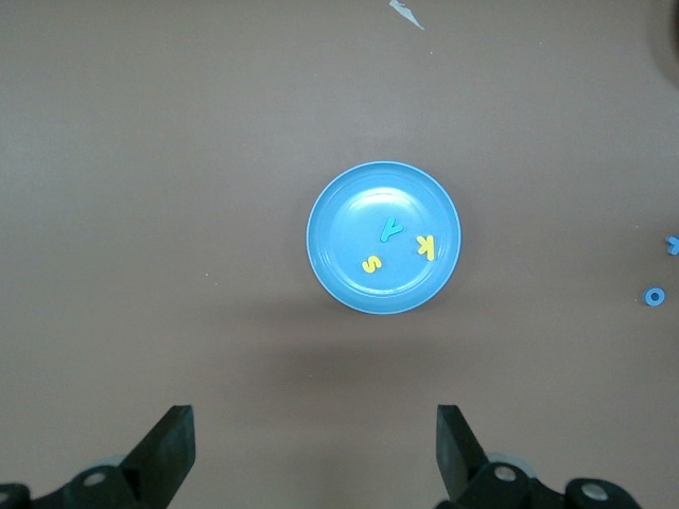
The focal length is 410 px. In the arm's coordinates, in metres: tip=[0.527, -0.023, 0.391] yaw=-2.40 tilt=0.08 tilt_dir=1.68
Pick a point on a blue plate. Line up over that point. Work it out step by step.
Blue plate: at (354, 208)
Spot straight below the gripper: (349, 260)
Offset right in the picture ≈ 0.009 m
Offset up in the picture ≈ 0.069 m
Picture right, in the arm's axes = (cos(yaw), sin(yaw)) = (cos(-2.40), sin(-2.40)) = (-0.737, -0.675)
Picture up, in the arm's axes = (-sin(yaw), cos(yaw)) = (0.675, -0.737)
Move = offset right × picture right + offset up × picture up = 0.009 × (-0.737, -0.675) + 0.069 × (0.675, -0.737) = (0.040, -0.057) m
Goal = tip + move = (0.527, -0.023) + (0.040, -0.057) = (0.567, -0.080) m
Distance to move = √(0.040² + (-0.057)²) = 0.070 m
Already lined up (within 0.02 m)? 0.070 ≥ 0.02, so no
